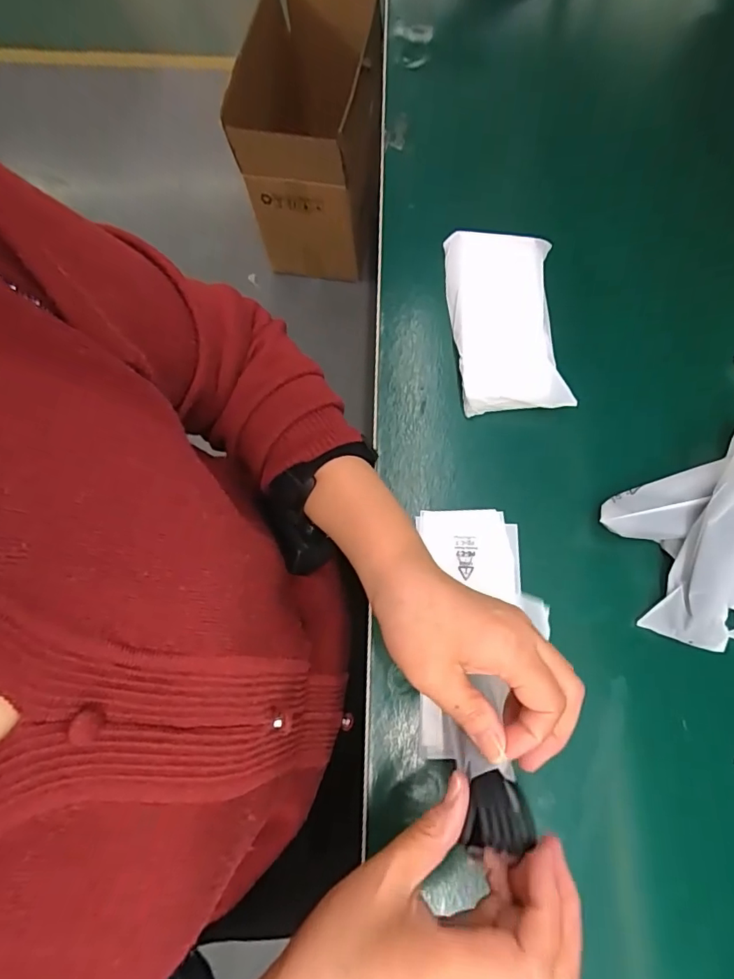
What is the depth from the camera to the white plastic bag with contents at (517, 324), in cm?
43.9
